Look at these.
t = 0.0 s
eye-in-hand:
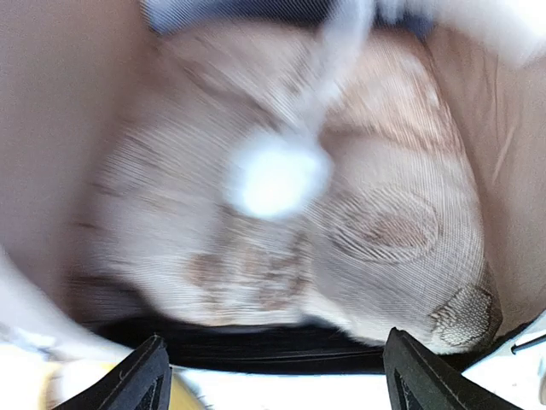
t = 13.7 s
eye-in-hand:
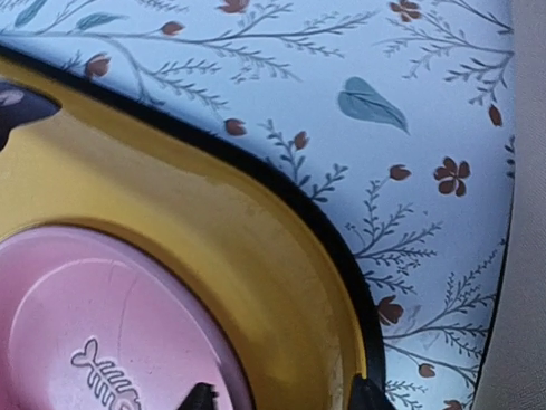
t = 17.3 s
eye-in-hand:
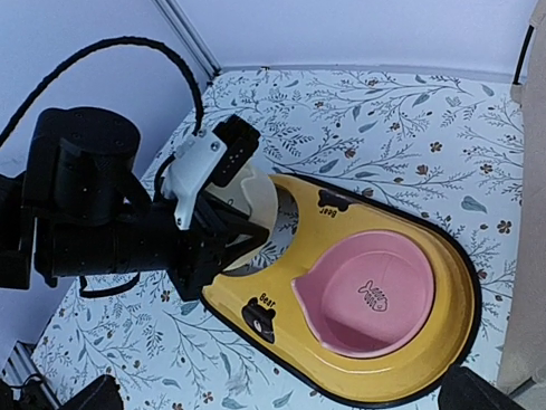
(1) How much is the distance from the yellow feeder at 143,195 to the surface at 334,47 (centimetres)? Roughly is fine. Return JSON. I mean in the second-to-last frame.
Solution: {"result_cm": 10}
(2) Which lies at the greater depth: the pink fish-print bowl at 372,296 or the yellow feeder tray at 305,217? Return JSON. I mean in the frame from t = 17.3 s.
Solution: {"result": "yellow feeder tray"}
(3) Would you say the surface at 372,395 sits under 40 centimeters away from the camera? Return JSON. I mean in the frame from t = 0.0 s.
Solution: {"result": true}
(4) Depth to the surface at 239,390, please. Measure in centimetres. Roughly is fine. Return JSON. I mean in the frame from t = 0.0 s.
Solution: {"result_cm": 24}
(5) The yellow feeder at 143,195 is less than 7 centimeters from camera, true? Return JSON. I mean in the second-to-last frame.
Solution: {"result": false}
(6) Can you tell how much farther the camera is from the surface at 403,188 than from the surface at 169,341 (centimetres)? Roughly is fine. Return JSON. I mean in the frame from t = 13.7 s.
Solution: {"result_cm": 2}
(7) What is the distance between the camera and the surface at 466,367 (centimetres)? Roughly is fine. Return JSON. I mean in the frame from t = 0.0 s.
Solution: {"result_cm": 15}
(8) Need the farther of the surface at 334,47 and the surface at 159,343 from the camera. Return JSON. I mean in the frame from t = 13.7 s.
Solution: {"result": "surface at 334,47"}
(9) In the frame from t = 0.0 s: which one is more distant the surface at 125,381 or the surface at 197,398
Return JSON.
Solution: {"result": "surface at 197,398"}
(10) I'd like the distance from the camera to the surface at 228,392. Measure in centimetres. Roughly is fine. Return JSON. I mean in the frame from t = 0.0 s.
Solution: {"result_cm": 24}
